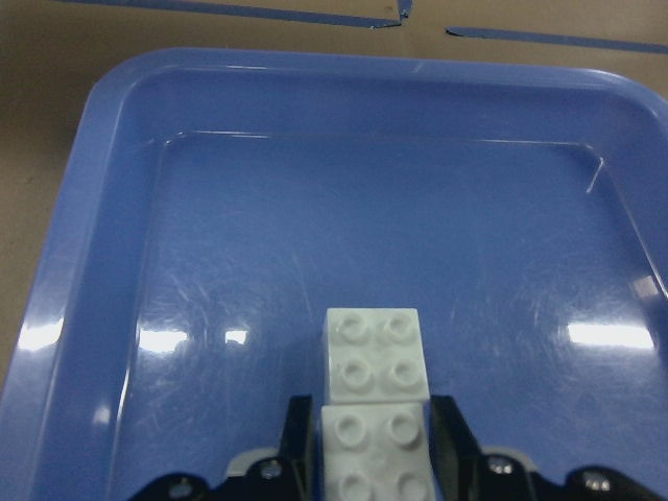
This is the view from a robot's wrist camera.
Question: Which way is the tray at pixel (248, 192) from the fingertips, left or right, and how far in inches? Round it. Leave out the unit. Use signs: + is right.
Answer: -2

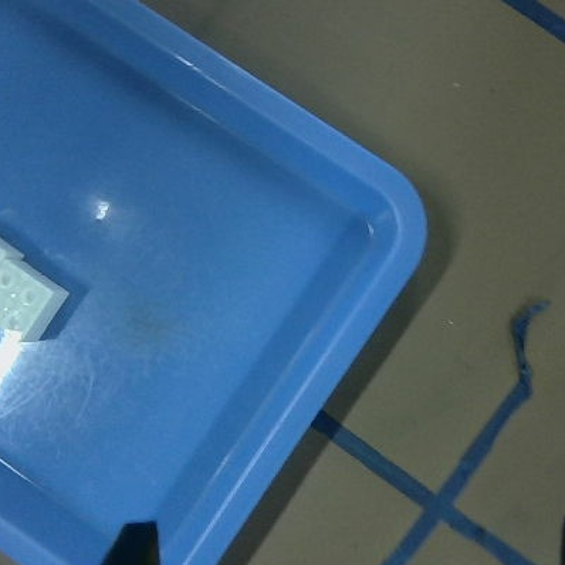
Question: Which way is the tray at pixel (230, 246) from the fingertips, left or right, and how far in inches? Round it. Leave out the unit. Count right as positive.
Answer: -2

